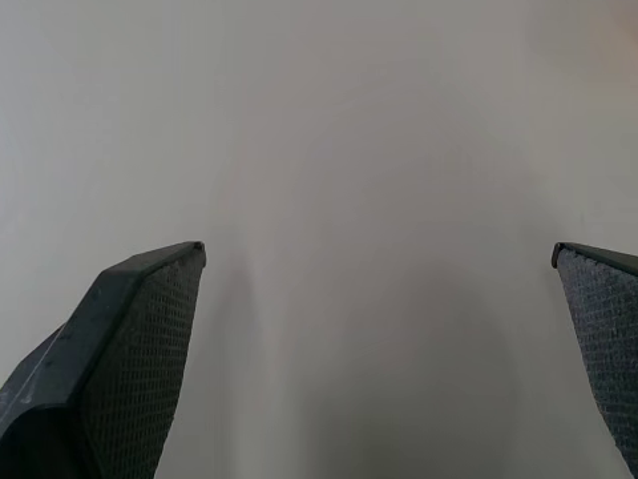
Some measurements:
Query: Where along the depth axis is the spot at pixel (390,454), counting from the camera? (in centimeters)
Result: About 9.9 cm.
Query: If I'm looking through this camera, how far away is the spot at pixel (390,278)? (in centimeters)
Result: About 12.4 cm.
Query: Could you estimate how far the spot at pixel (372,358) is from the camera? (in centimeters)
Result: About 11.2 cm.
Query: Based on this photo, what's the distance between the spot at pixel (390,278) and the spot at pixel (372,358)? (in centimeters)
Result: About 2.1 cm.
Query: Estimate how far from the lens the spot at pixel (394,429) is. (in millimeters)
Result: About 103 mm.
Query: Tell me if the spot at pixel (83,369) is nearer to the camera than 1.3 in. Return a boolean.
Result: False
